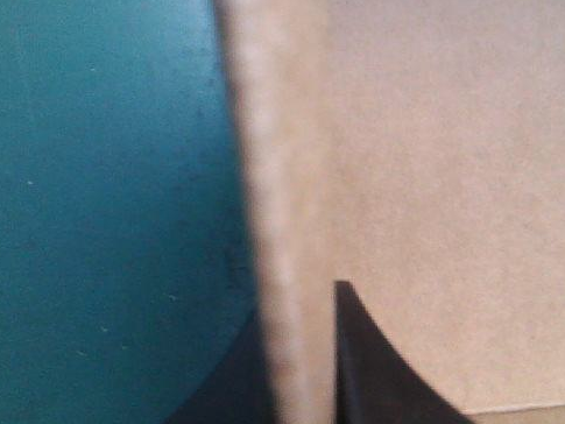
[INFO] the point at (357, 390) camera range: 78 millimetres
[INFO] the point at (398, 418) distance to camera: 71 millimetres
[INFO] distance from the point at (360, 368) to the point at (351, 393): 6 millimetres
